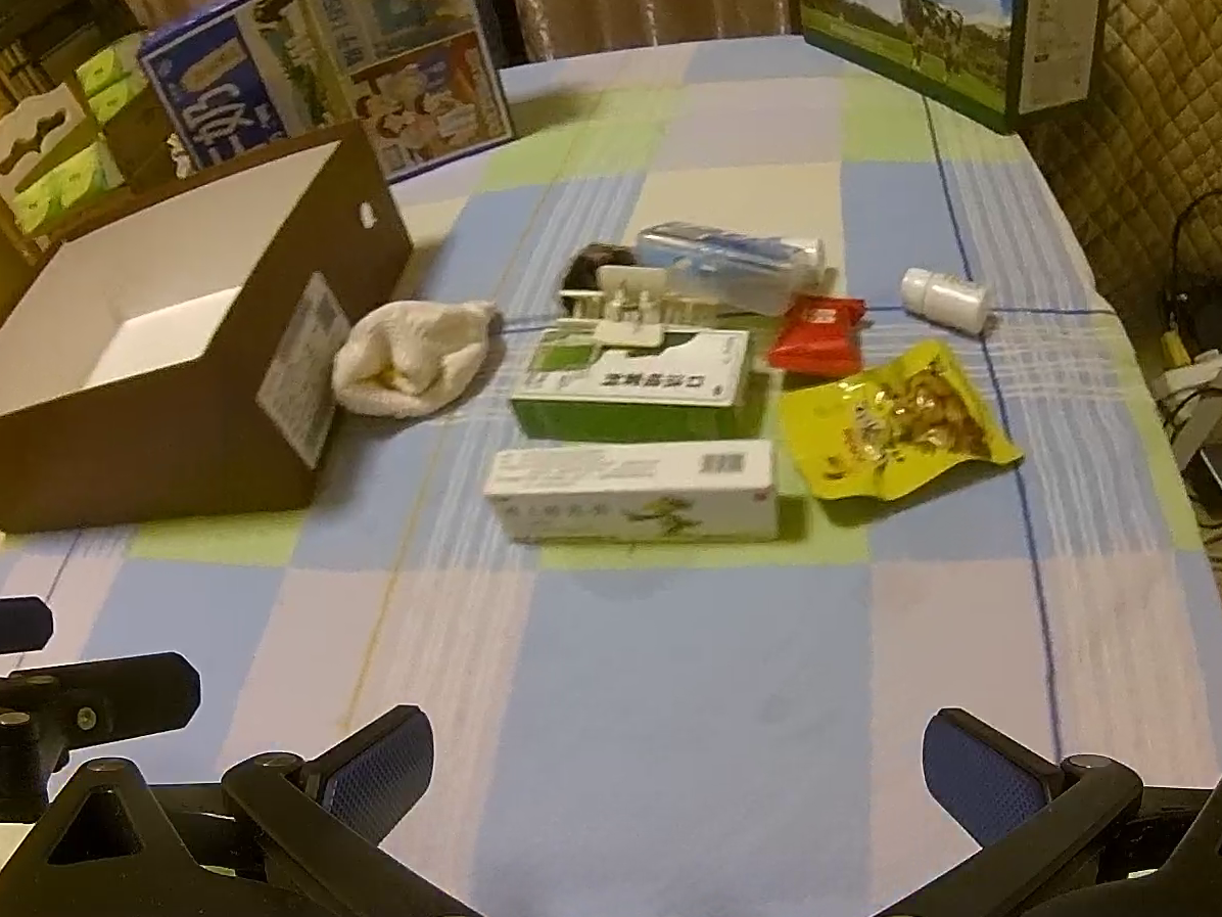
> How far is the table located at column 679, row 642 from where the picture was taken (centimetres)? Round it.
Its depth is about 32 cm.
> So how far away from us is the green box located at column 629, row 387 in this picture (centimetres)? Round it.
It's about 37 cm away.
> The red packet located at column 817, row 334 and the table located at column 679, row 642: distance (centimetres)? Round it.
Best guess: 18 cm.
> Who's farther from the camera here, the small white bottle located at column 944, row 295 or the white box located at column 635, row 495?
It's the small white bottle.
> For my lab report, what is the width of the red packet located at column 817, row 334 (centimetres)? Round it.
Close to 4 cm.
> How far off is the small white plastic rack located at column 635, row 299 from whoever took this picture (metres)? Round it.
Close to 0.38 m.
